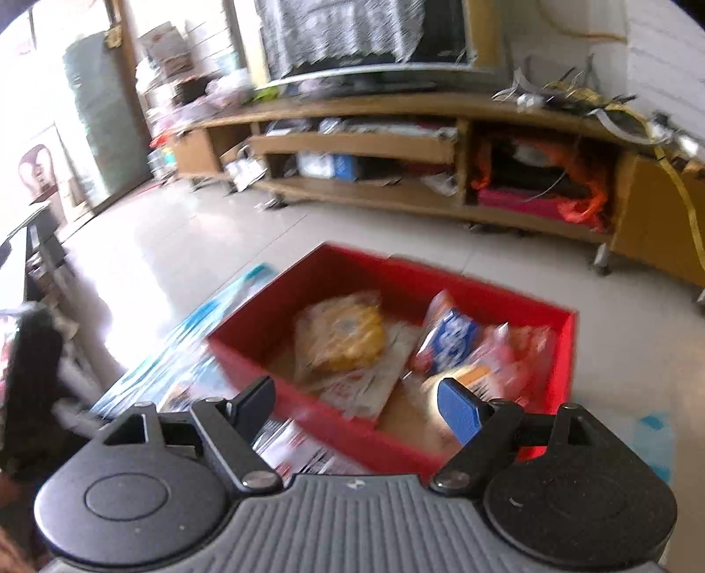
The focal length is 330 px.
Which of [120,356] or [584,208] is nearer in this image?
[584,208]

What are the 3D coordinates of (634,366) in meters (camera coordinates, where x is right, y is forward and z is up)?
(0.591, 0.500, -0.126)

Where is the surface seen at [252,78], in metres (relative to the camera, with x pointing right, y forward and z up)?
(-0.407, 1.023, 0.904)

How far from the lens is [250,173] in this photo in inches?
44.39

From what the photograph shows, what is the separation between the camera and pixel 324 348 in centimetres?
29.1

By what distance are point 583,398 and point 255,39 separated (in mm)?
1456

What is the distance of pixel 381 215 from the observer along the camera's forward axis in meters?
1.027

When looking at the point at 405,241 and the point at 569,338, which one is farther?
the point at 405,241

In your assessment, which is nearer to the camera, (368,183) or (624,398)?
(624,398)

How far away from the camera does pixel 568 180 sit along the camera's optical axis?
0.613 meters

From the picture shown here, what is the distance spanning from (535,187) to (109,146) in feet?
9.304

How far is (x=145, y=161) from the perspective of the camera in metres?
2.112

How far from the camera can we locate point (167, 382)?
12.51 inches

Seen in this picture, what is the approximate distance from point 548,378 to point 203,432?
280 mm

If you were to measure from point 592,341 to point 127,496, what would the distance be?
0.766m

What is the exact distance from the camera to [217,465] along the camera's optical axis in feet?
0.207

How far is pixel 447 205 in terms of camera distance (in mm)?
800

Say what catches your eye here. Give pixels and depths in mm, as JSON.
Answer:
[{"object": "red box", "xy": [569, 340], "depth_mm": 232}, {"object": "low wooden TV cabinet", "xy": [397, 194], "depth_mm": 872}]
